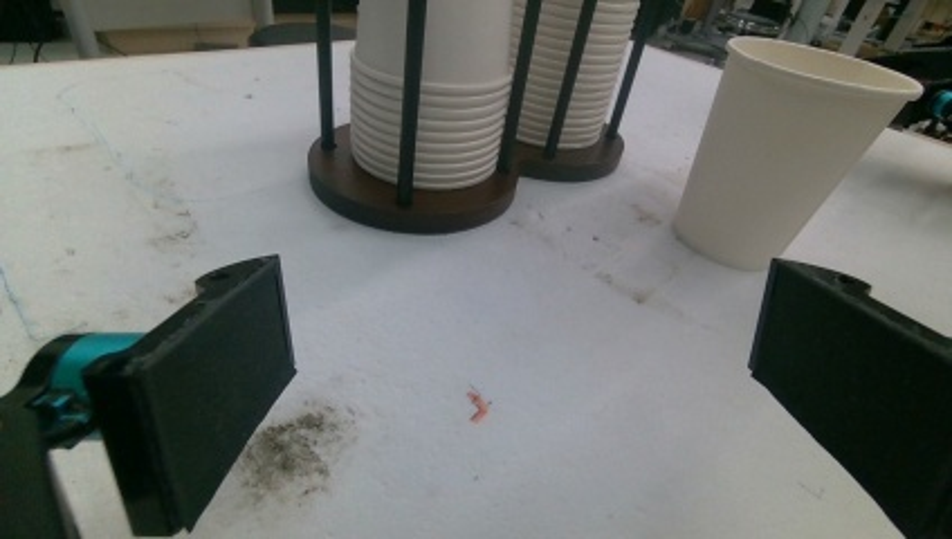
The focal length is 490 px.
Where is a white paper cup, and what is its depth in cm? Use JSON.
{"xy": [807, 102], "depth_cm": 18.6}
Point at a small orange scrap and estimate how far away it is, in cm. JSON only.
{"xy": [474, 396], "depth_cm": 15.4}
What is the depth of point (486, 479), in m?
0.13
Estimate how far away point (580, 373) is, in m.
0.17
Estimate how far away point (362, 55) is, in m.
0.21
